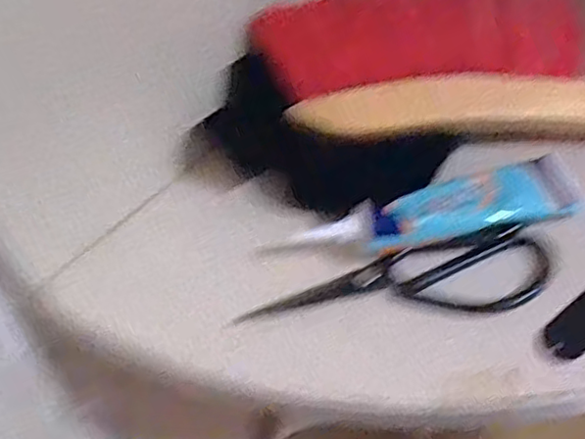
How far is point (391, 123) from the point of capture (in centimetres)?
43.4

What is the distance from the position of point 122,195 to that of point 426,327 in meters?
0.212

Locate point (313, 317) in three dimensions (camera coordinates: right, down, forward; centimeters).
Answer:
(1.3, 5.9, 38.1)

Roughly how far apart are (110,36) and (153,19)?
0.097 ft

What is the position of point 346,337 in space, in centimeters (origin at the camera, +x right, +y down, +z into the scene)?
(3.2, 7.0, 37.3)

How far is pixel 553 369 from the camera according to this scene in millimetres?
337

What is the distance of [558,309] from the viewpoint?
0.360m

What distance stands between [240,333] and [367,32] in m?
0.223

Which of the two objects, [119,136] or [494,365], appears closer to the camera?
[494,365]

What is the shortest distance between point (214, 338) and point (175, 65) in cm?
19.2

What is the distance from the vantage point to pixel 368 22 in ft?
1.474

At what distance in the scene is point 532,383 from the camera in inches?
13.18

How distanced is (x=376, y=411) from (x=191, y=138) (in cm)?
22.6

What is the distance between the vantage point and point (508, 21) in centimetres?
44.4

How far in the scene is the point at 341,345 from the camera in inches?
14.59

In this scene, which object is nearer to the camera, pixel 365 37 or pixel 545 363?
pixel 545 363

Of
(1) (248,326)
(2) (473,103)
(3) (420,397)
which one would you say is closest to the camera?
(3) (420,397)

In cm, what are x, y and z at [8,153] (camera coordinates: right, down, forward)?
(-15.9, -3.6, 40.9)

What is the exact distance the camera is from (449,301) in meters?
0.378

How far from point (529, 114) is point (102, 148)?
278 millimetres

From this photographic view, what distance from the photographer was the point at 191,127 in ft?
1.505

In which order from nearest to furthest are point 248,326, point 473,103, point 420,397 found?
point 420,397, point 248,326, point 473,103
